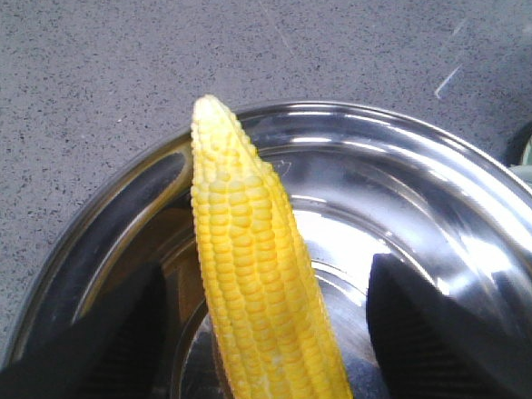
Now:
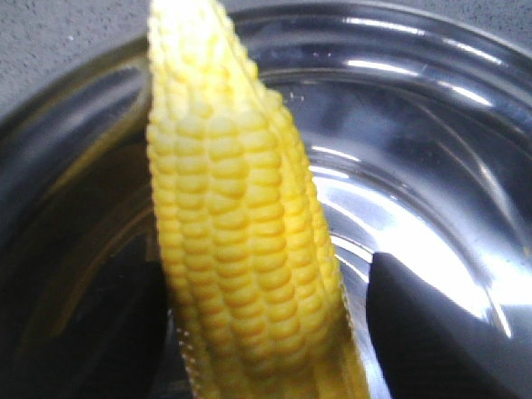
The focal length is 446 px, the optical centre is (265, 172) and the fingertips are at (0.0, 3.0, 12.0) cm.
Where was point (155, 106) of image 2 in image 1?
[196, 175]
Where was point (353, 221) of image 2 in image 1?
[326, 248]
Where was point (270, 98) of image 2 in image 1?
[264, 167]
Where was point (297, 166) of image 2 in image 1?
[282, 208]
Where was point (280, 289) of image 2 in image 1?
[274, 283]
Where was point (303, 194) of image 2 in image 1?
[286, 225]
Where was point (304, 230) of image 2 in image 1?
[288, 247]
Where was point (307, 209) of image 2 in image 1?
[289, 234]
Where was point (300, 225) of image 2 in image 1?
[285, 244]
